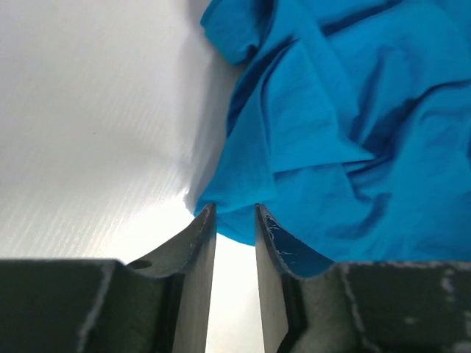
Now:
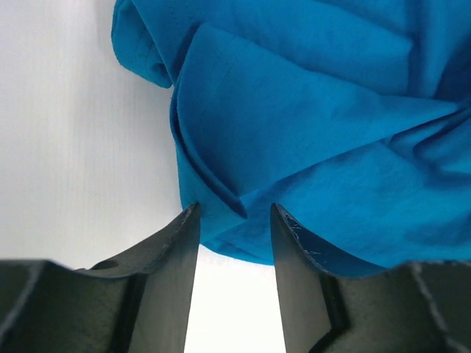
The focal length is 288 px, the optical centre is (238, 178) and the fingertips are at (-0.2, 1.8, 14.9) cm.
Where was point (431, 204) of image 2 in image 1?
[350, 211]
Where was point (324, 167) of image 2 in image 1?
[305, 171]
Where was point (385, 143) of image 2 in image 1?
[342, 166]
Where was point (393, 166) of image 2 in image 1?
[343, 182]
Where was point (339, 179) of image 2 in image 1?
[310, 183]
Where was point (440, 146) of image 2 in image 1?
[362, 177]
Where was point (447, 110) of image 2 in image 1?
[371, 157]
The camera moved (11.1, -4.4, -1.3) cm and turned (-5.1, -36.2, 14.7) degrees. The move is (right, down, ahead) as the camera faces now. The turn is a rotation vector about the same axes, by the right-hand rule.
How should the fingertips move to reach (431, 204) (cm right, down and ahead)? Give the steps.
Same point in image 1: (350, 211)
Lens distortion: small
Corrected for the turn = (350, 211) rotated by (5.1, 36.2, -14.7) degrees = (692, 112)
Shift in x = 692 - 431 = 261 px
Pixels from centre = 692 - 238 = 454 px
Depth = (focal length · move right - pixels from centre · move ahead) / shift = (288 · 11.1 - 454 · (-1.3)) / 261 = (3196.8 - (-590.2)) / 261 = 3787 / 261 = 14.5 cm
Right of the camera ≈ 9.9 cm
Down from the camera ≈ 1.3 cm
Offset = (right, down, depth) - fingertips = (9.9, 1.3, 14.5) - (-0.2, 1.8, 14.9) = (10.1, -0.5, -0.4) cm
Between the fingers? no
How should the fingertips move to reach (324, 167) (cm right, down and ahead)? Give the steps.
Same point in image 1: (305, 171)
Lens distortion: small
Corrected for the turn = (305, 171) rotated by (5.1, 36.2, -14.7) degrees = (561, 78)
Shift in x = 561 - 324 = 237 px
Pixels from centre = 561 - 238 = 323 px
Depth = (focal length · move right - pixels from centre · move ahead) / shift = (288 · 11.1 - 323 · (-1.3)) / 237 = (3196.8 - (-419.9)) / 237 = 3616.7 / 237 = 15.3 cm
Right of the camera = (x - centre x) · depth / focal length = (324 - 238) · 15.3 / 288 = 4.6 cm
Down from the camera = (y - centre y) · depth / focal length = (167 - 178) · 15.3 / 288 = -0.6 cm
Offset = (right, down, depth) - fingertips = (4.6, -0.6, 15.3) - (-0.2, 1.8, 14.9) = (4.8, -2.4, 0.4) cm
Between the fingers? no
